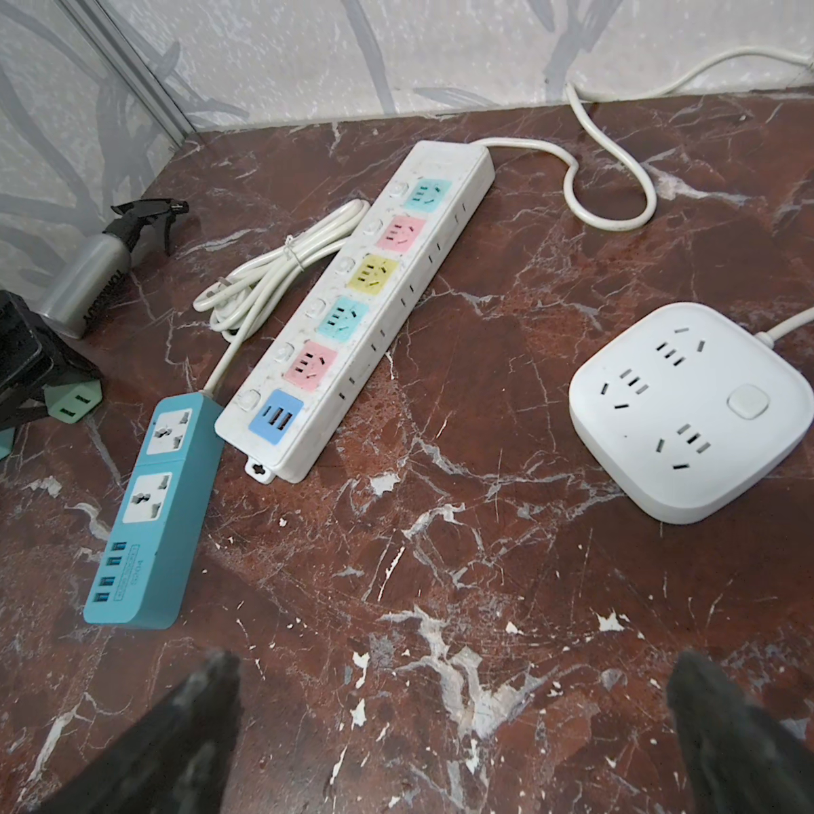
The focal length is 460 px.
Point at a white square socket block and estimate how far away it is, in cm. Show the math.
Pixel: (692, 409)
Endpoints: (610, 474), (764, 343)
Size in the image = √((764 − 610)² + (474 − 343)²) = 202 px
Physical size ≈ 10.4 cm
Distance from the camera = focal length × physical size ÷ size in the image = 460 × 10.4 ÷ 202 = 23.7 cm
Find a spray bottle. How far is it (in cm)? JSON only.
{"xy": [87, 282], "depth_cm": 50.7}
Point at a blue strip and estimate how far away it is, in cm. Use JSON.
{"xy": [160, 507], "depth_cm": 32.5}
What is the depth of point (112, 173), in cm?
67.4
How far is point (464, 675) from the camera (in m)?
0.243
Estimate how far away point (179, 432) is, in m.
0.353
